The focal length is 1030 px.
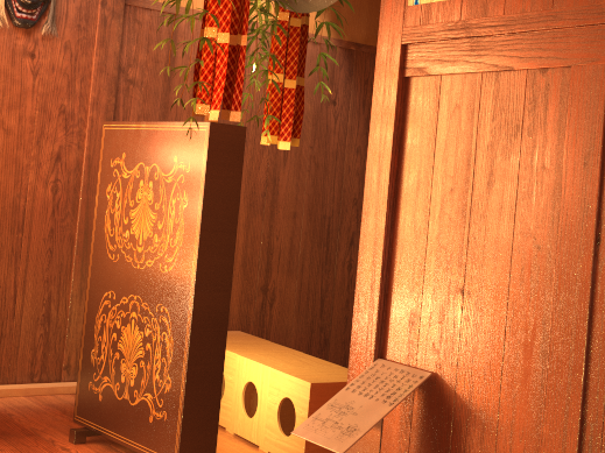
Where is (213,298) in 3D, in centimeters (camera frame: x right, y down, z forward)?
(-30, 25, 369)

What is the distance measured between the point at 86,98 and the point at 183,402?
2003 mm

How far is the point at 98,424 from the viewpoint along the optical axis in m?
4.13

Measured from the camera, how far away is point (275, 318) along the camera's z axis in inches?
227

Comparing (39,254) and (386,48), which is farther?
(39,254)

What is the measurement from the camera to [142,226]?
13.0ft

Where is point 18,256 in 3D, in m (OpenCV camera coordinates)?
(-1.30, 0.13, 5.01)

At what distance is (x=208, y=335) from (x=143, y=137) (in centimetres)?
82

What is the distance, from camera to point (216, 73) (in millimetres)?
3759

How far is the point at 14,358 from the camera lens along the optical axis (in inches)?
198

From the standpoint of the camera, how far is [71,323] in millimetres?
5156

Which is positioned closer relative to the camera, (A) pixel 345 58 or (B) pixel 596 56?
(B) pixel 596 56

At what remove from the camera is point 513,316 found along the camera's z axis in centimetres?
265

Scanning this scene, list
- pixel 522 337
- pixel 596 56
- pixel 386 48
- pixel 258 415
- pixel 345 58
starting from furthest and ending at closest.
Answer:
1. pixel 345 58
2. pixel 258 415
3. pixel 386 48
4. pixel 522 337
5. pixel 596 56

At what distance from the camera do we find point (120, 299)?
4052 millimetres

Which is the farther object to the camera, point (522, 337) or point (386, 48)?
point (386, 48)

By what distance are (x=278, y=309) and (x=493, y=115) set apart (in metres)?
3.19

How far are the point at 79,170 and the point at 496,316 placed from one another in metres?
2.93

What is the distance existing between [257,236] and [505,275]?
122 inches

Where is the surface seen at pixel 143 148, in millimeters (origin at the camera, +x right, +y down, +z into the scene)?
(-588, -297, 3981)

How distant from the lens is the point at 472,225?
2.80 meters

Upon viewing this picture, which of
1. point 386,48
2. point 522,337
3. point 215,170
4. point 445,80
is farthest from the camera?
point 215,170

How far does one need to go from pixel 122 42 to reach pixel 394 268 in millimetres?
2609
